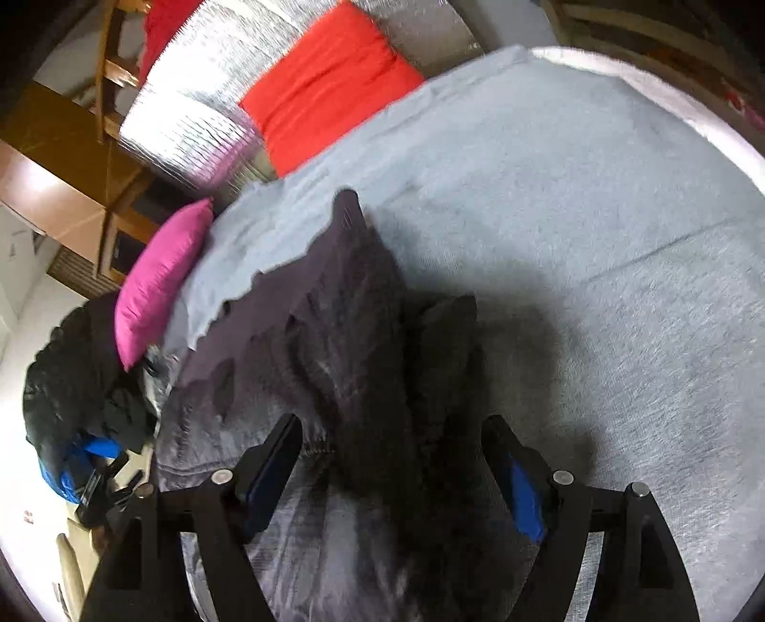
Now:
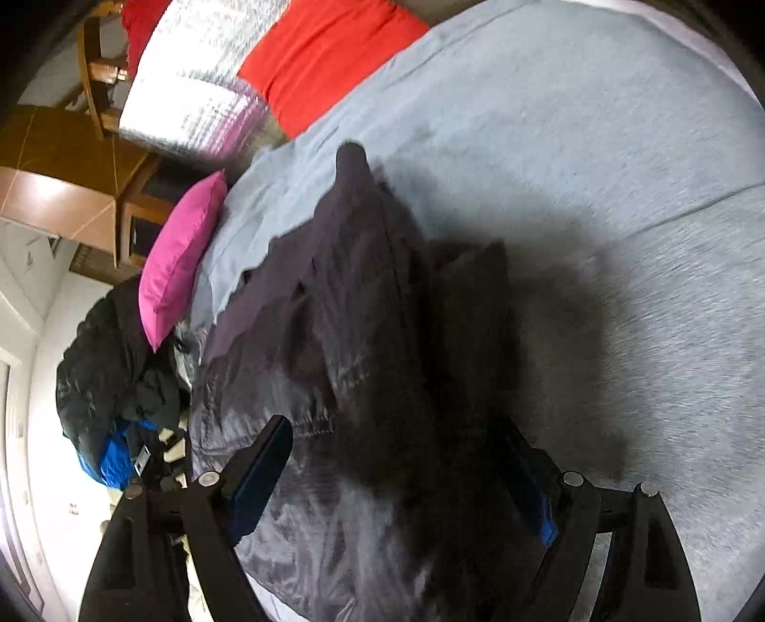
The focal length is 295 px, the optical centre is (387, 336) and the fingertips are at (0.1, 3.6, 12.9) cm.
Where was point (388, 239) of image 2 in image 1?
[385, 277]
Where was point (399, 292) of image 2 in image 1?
[391, 326]
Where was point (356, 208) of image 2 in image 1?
[356, 247]
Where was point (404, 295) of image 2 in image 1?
[395, 329]
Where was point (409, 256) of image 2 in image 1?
[400, 296]
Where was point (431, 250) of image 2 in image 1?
[409, 297]
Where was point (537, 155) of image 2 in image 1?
[510, 212]
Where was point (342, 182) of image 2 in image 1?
[341, 223]
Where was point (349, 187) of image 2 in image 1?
[349, 228]
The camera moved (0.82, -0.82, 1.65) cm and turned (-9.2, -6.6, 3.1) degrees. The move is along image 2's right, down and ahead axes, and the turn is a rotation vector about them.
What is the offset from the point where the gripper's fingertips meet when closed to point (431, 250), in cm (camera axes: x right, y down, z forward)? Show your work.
Same point in image 1: (409, 297)
Lens distortion: too large to triangulate
Depth by eye ≈ 14.7 cm
Right of the camera = (x - centre x) × depth / focal length = (431 - 387) × 14.7 / 295 = 2.2 cm
Down from the camera = (y - centre y) × depth / focal length = (250 - 336) × 14.7 / 295 = -4.3 cm
From the fingertips = (right, down, depth) - fingertips = (2.2, -4.3, 14.7) - (0.1, 3.6, 12.9) = (2.1, -7.9, 1.8) cm
If I closed now, would that point be between the fingertips? no
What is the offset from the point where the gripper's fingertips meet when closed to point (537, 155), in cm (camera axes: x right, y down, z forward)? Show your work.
Same point in image 1: (510, 212)
Lens distortion: too large to triangulate
Depth by eye ≈ 11.6 cm
Right of the camera ≈ 7.7 cm
Down from the camera ≈ -9.3 cm
From the fingertips = (right, down, depth) - fingertips = (7.7, -9.3, 11.6) - (0.1, 3.6, 12.9) = (7.6, -12.9, -1.3) cm
If I closed now, would that point be between the fingertips? no
